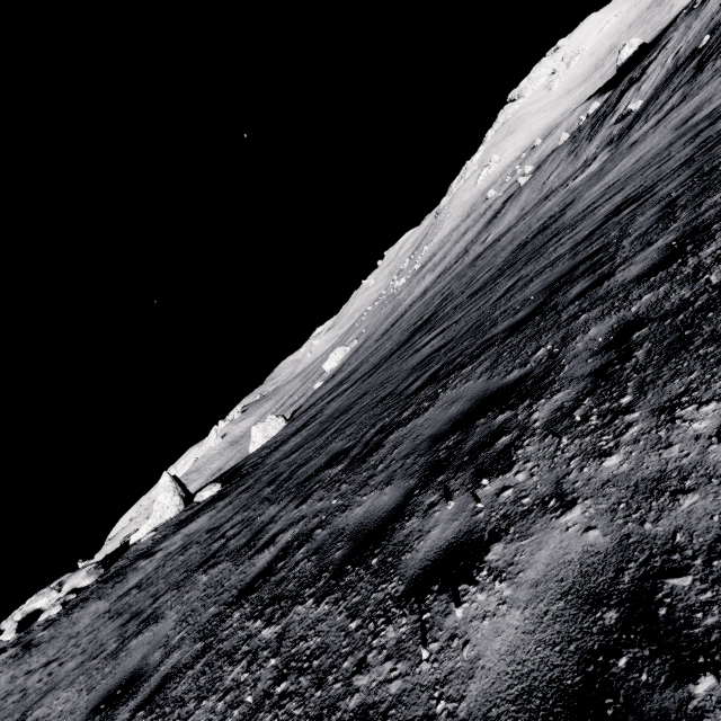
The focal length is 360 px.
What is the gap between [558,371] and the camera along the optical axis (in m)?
3.27

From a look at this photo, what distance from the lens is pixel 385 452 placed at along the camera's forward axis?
16.4 feet

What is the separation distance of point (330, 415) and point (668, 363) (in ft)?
44.1

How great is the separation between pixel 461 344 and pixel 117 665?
26.9 feet

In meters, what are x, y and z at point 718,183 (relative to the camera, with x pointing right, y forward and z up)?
(4.63, 4.66, 2.30)

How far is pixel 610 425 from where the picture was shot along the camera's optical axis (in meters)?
2.18

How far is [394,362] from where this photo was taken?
1446cm

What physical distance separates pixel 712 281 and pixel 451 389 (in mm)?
3064

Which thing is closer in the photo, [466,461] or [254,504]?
[466,461]

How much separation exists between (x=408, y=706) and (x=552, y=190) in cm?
3426

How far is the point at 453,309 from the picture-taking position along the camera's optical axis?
15164 millimetres

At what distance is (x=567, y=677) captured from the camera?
4.16 ft

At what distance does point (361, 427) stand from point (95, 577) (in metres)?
15.7

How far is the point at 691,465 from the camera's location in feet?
5.22

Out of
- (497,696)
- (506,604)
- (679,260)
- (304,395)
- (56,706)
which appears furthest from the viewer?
(304,395)

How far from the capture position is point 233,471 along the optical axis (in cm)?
2191

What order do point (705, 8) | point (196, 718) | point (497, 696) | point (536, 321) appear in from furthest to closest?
point (705, 8) → point (536, 321) → point (196, 718) → point (497, 696)

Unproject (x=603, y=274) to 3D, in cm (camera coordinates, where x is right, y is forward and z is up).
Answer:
(323, 479, 115)

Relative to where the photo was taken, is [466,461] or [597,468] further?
[466,461]

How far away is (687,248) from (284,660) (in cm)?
503

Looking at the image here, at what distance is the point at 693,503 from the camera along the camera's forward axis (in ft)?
4.76

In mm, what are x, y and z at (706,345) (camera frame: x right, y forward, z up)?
(2066, 2150, 91)
